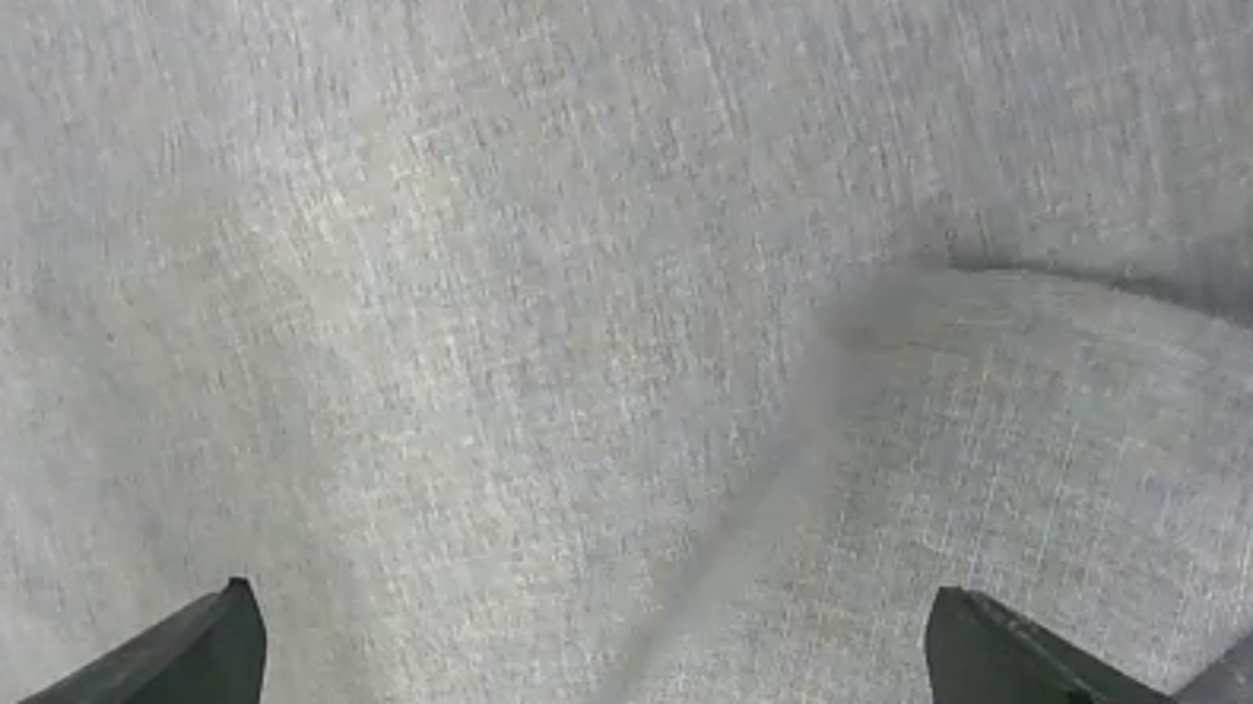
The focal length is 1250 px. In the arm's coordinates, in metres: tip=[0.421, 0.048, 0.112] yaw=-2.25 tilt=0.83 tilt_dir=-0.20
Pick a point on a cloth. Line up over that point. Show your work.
Cloth: at (610, 191)
Going straight down, the gripper lands at: (831, 488)
Offset right in the image ~ -0.044 m
Offset up in the image ~ 0.057 m
Image right, in the arm's axes = (cos(yaw), sin(yaw)) = (cos(-2.25), sin(-2.25)) = (-0.628, -0.778)
Image up, in the arm's axes = (-sin(yaw), cos(yaw)) = (0.778, -0.628)
Move = offset right * image right + offset up * image up = -0.044 * (-0.628, -0.778) + 0.057 * (0.778, -0.628) = (0.072, -0.002) m
Target = tip + move = (0.421, 0.048) + (0.072, -0.002) = (0.493, 0.046) m
Distance to move = sqrt(0.072**2 + (-0.002)**2) = 0.072 m
Lined up before the move (within 0.02 m)? 0.072 >= 0.02, so no
